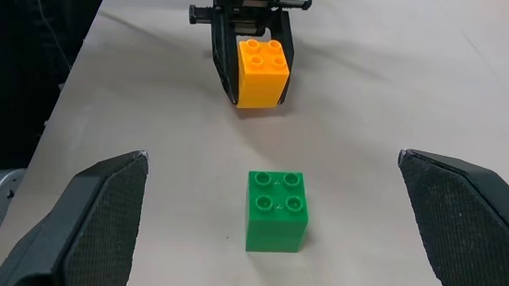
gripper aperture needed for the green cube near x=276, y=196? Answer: Approximately 3 cm.
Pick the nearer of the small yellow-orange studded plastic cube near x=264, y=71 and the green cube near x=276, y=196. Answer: The green cube sits closer.
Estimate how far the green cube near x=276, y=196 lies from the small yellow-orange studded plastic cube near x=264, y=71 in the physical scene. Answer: Around 9 cm, point to point.
